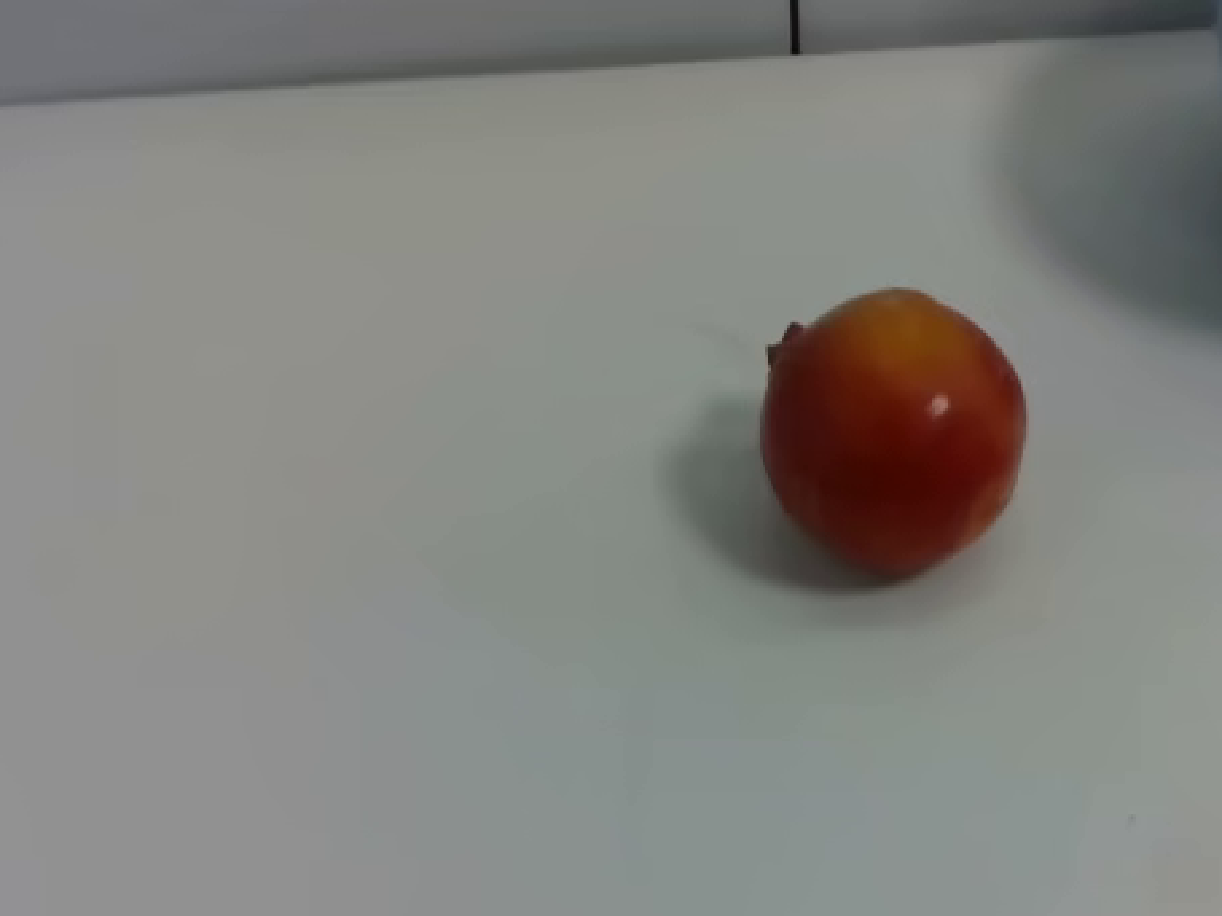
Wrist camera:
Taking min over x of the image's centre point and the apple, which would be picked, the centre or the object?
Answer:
the centre
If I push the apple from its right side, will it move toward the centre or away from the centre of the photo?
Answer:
toward the centre
